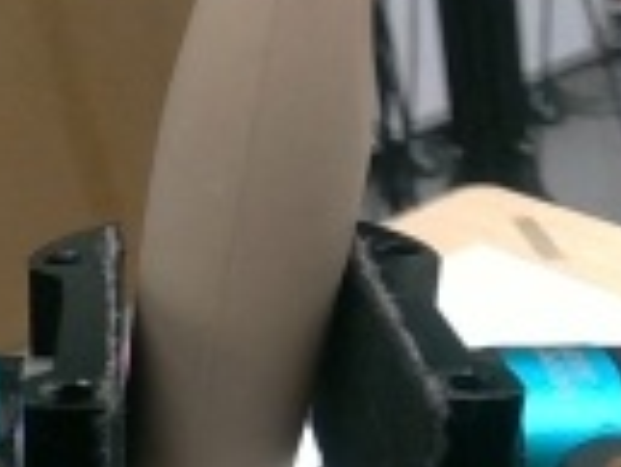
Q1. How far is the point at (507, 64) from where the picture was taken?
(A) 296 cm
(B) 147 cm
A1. (B) 147 cm

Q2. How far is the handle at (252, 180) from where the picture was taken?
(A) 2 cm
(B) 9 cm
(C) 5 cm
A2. (B) 9 cm

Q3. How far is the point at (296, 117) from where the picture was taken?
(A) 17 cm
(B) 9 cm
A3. (B) 9 cm

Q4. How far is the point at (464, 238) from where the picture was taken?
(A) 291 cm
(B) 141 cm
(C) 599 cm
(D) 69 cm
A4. (D) 69 cm

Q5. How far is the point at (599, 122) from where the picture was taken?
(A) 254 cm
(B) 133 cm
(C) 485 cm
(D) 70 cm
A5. (A) 254 cm

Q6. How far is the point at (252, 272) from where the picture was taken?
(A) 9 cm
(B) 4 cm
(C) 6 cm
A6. (A) 9 cm

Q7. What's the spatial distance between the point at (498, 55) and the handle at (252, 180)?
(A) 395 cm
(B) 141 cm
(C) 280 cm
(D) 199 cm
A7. (B) 141 cm

